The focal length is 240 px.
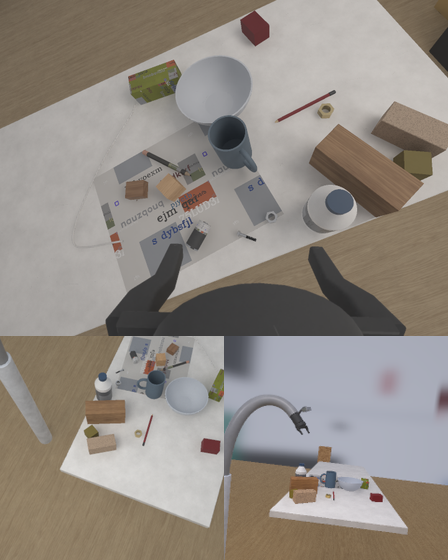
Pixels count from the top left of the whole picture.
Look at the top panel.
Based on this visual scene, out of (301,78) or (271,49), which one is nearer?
(301,78)

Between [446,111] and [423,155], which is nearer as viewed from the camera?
[423,155]

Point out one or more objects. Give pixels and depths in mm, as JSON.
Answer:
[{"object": "battery", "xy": [198, 235], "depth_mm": 432}, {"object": "bottle", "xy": [329, 210], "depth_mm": 301}, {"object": "pencil", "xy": [165, 163], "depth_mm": 508}, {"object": "mug", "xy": [230, 138], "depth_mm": 493}, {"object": "block", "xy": [364, 172], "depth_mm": 357}, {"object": "bolt", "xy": [245, 235], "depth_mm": 433}]

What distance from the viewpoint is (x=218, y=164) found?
1.620 ft

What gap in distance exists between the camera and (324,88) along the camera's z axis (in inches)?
19.69

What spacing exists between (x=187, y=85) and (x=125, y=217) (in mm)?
308

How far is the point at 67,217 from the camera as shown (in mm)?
526

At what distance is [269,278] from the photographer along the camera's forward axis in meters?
1.125

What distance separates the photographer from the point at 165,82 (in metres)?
0.534

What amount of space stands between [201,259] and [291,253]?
0.818m

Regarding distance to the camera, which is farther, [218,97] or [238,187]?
[218,97]

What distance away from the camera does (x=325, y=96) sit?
1.597ft

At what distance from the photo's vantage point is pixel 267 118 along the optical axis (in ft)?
1.657

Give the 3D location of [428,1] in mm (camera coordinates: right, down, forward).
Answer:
(1191, -966, 1404)

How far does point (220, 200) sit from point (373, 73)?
403 millimetres

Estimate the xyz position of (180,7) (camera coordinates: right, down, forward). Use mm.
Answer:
(-322, -1195, 1796)

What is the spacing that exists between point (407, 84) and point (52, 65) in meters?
2.291

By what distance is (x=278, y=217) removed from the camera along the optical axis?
440 mm
